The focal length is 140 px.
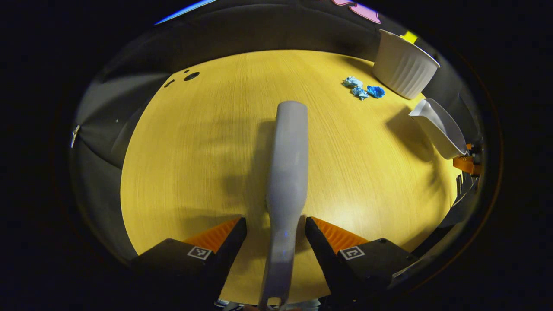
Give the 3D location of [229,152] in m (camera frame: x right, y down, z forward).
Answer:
(-0.065, -0.010, 0.182)

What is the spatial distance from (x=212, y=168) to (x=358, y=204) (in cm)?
20.2

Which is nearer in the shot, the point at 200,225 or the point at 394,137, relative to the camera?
the point at 200,225

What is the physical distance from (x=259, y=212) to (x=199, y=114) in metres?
0.219

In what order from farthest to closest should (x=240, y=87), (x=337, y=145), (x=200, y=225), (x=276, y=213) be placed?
(x=240, y=87)
(x=337, y=145)
(x=200, y=225)
(x=276, y=213)

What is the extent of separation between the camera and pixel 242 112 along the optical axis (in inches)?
8.41

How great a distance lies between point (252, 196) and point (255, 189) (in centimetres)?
1.0

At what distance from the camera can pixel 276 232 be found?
100 mm

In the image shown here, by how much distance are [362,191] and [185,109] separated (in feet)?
1.177

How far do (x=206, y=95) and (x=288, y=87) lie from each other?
0.575ft

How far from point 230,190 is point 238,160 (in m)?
0.045

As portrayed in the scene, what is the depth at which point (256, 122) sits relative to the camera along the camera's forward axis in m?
0.203

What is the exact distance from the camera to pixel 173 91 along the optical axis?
0.881 ft

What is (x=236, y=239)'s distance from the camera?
106mm

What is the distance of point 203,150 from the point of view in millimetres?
185

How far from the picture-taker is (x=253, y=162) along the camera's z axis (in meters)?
0.175

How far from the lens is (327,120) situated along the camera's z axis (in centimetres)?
20.5

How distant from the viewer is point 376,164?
0.559 ft

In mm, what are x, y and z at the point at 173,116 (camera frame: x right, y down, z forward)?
(-219, -103, 222)

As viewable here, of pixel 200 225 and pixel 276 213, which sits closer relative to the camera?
pixel 276 213

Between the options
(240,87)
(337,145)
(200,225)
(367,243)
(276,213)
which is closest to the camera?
(367,243)

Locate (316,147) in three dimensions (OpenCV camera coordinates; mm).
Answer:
(55, -19, 184)

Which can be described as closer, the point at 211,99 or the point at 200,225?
the point at 200,225
